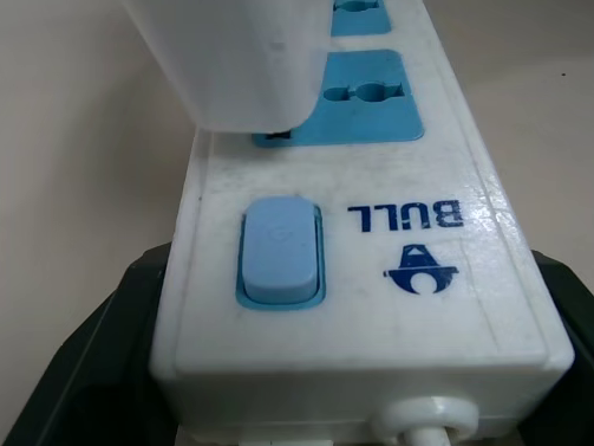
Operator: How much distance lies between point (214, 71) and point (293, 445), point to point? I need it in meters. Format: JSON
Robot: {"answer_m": 0.062}
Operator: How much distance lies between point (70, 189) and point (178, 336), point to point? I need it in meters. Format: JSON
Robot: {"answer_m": 0.088}
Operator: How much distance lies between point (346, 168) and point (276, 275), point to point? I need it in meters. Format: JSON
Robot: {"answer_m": 0.026}
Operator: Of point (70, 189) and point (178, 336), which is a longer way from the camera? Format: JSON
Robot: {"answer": "point (70, 189)"}
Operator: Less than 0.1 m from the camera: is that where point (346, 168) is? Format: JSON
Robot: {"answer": true}
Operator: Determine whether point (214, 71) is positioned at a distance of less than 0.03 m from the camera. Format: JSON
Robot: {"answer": false}
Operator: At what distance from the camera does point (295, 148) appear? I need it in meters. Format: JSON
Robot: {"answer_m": 0.085}
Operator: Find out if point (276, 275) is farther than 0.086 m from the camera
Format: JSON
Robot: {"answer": false}
